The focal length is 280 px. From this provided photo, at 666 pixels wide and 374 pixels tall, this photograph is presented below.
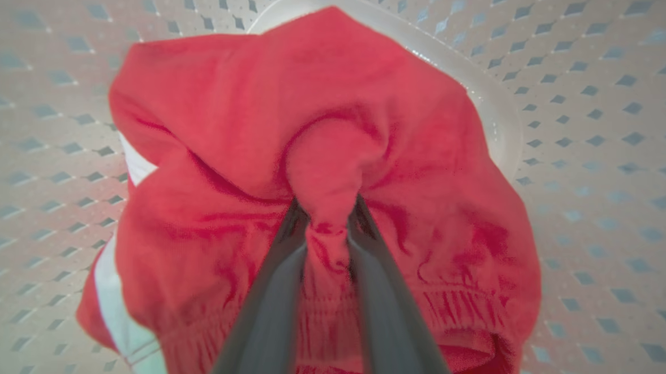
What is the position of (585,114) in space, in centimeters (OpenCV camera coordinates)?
(11.3, -3.2, 11.7)

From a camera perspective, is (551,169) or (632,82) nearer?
(632,82)

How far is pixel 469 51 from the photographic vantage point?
152mm

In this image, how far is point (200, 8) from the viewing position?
0.13m

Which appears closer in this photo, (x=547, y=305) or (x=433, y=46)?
(x=547, y=305)

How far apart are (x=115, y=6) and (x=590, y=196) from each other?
20.6cm

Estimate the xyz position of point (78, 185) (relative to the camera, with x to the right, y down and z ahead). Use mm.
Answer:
(-120, -1, 126)

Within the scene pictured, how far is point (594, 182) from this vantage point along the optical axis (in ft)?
0.37

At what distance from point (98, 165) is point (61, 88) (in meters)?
0.04

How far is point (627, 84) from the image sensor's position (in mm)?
99

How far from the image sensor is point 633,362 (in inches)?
3.15

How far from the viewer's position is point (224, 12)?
14.6 centimetres

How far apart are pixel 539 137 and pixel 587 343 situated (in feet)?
0.32

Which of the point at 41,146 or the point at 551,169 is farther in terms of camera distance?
the point at 551,169

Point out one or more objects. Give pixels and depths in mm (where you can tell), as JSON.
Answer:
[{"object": "basket wall", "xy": [596, 99], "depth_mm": 112}, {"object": "red clothing", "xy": [336, 99]}]

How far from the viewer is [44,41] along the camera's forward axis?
0.09 metres

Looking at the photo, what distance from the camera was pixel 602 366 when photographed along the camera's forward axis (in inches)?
3.43

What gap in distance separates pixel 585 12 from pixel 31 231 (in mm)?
245
